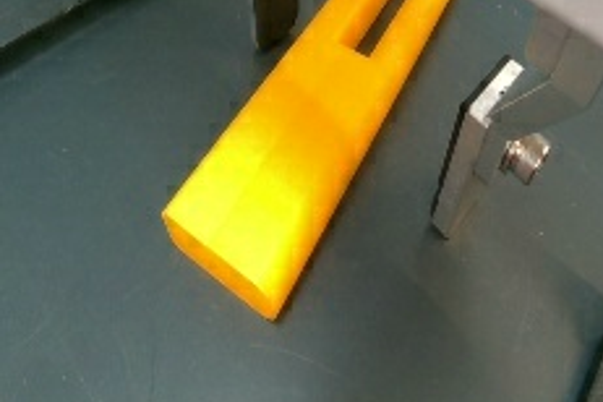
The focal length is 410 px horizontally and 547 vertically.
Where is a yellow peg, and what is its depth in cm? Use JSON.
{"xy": [254, 212], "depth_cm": 11.4}
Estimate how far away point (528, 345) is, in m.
0.113
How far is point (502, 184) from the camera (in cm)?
13.9
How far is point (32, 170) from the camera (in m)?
0.140
